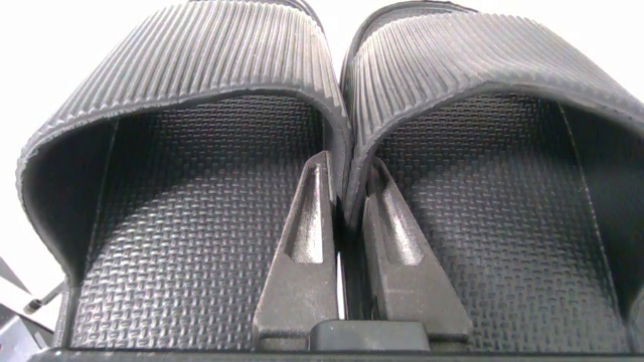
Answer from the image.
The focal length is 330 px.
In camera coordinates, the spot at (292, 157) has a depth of 5 inches.
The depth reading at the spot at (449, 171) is 5 inches.
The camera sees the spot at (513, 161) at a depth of 5 inches.
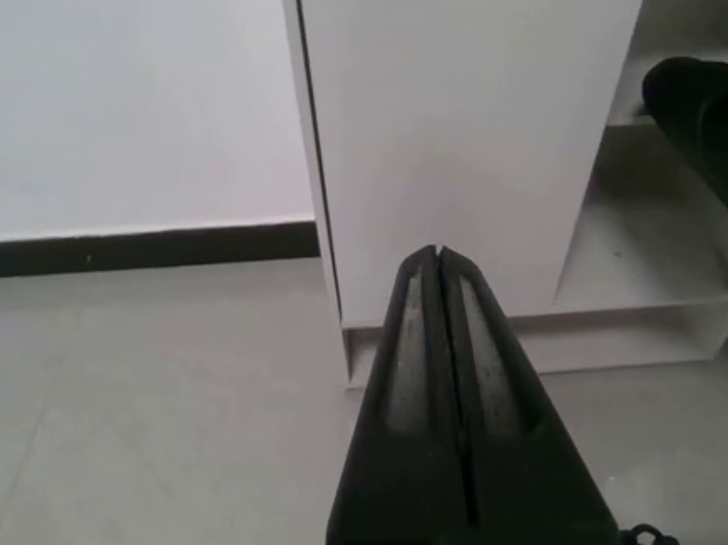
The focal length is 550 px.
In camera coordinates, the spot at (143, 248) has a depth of 28 inches.
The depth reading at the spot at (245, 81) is 23 inches.
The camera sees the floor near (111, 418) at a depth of 24 inches.
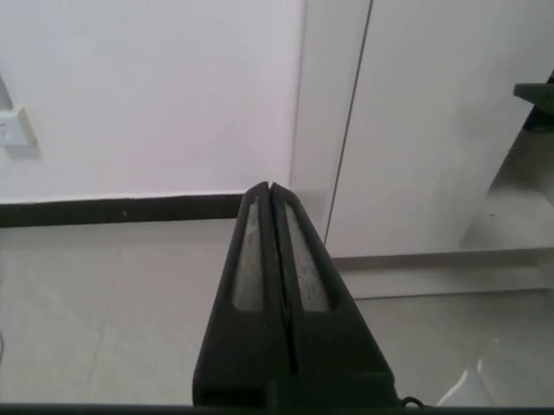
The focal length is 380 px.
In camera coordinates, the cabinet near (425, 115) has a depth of 17 inches.
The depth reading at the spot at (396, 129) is 17 inches.
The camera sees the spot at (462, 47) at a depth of 15 inches.
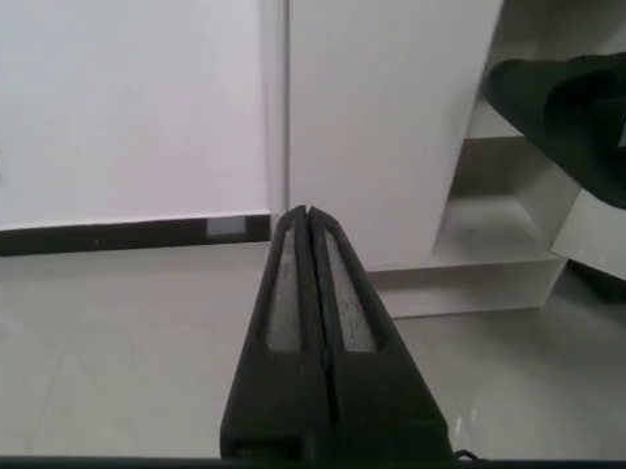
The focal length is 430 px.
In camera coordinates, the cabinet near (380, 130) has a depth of 19 inches.
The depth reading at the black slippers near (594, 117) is 12 inches.
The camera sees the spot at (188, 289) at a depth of 28 inches.
